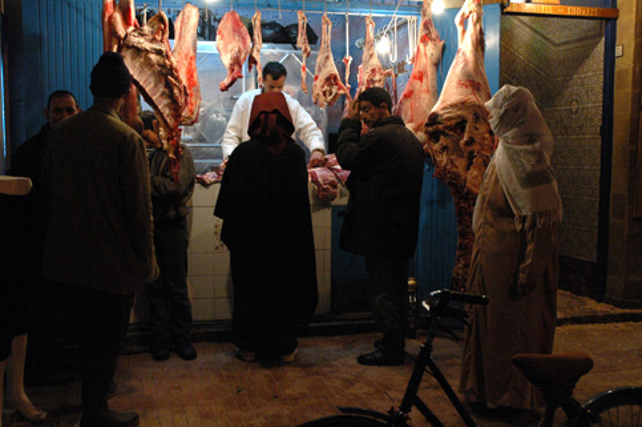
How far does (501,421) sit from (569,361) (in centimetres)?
181

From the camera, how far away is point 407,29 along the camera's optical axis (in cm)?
757

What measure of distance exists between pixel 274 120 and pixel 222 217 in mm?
918

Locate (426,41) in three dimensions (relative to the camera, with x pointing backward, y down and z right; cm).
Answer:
(-648, -167, 102)

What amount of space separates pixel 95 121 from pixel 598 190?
585 cm

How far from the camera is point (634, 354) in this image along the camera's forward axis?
19.9 ft

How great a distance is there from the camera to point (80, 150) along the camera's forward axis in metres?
3.76

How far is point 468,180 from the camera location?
598 cm

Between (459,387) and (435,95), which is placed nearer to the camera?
(459,387)

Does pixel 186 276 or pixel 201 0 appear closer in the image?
pixel 186 276

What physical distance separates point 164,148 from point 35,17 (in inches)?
61.7

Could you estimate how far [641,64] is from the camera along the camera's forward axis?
711 cm

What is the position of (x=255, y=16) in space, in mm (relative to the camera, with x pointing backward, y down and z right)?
(-6095, -1815, -602)

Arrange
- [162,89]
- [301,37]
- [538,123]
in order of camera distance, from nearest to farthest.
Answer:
[538,123] → [162,89] → [301,37]

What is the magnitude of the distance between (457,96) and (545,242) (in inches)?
86.9

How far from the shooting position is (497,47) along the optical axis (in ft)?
21.1

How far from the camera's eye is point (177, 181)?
5.50 meters

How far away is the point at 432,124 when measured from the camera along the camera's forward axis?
6055mm

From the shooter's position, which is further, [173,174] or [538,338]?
[173,174]

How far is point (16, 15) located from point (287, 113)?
8.17 ft

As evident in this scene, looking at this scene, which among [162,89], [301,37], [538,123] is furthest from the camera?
[301,37]

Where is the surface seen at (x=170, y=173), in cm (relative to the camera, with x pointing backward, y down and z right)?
(-551, -34, -126)

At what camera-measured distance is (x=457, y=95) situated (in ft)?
19.8
